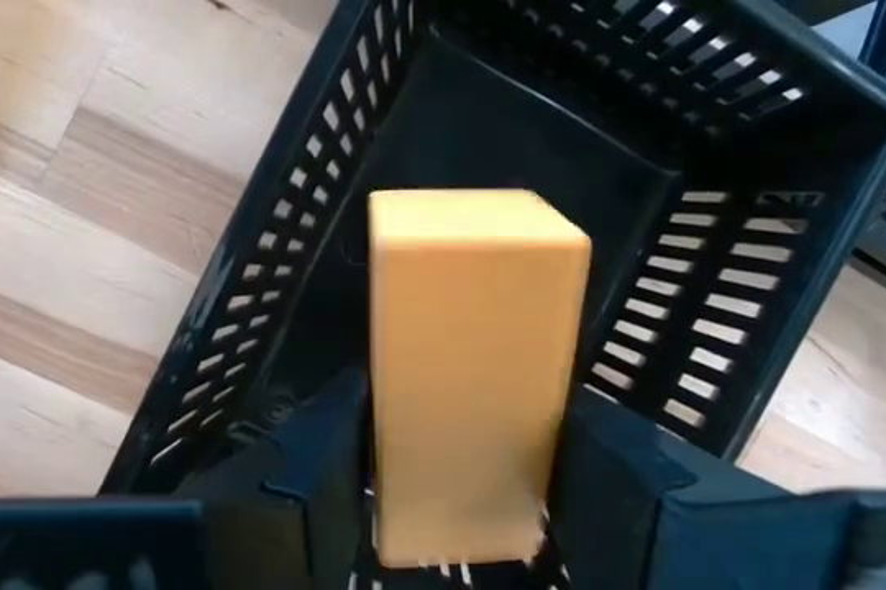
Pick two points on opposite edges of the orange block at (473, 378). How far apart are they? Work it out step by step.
Physical size ≈ 3.1 cm
Edges: (371, 378), (571, 378)
Apparent size = 571 - 371 = 200 px
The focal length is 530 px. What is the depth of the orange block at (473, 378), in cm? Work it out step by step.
Depth = focal length × physical size / apparent size = 530 × 3.1 / 200 = 8.2 cm
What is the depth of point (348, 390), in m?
0.091
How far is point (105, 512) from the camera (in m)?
0.035
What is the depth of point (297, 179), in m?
0.120
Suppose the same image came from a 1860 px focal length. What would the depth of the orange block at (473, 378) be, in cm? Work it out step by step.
Depth = focal length × physical size / apparent size = 1860 × 3.1 / 200 = 28.8 cm
